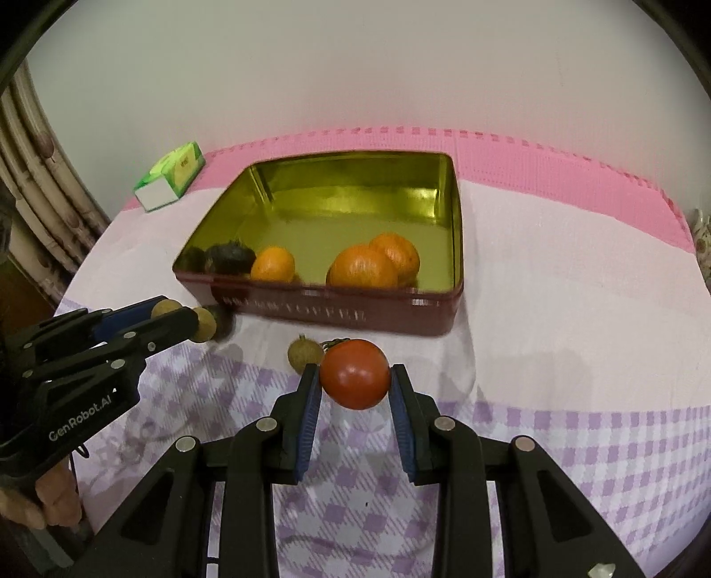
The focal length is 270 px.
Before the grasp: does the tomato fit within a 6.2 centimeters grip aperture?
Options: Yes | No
Yes
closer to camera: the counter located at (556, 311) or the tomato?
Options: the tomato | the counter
the tomato
